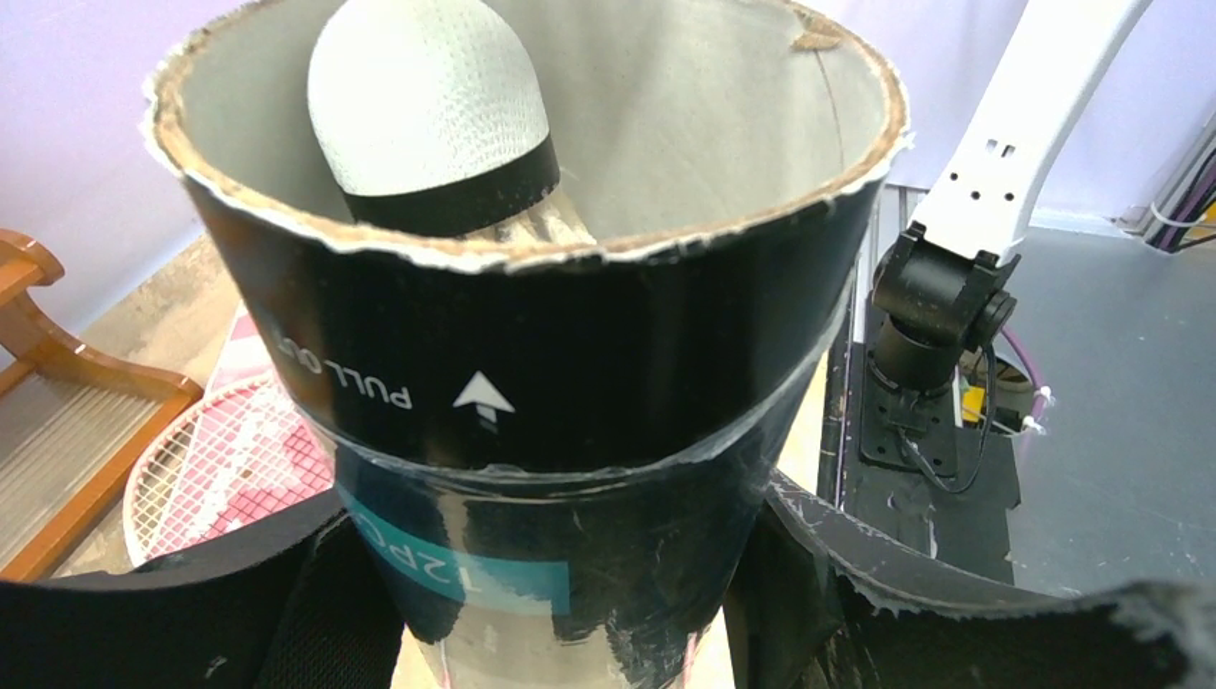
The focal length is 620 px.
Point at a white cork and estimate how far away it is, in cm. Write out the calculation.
Pixel: (423, 101)
Edge pixels: (310, 113), (529, 60)
Apparent size = √((529 − 310)² + (113 − 60)²) = 225 px
Physical size ≈ 3.1 cm
Depth = focal length × physical size / apparent size = 620 × 3.1 / 225 = 8.5 cm
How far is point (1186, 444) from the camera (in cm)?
46.6
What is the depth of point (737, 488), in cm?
7.7
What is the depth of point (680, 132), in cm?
10.3
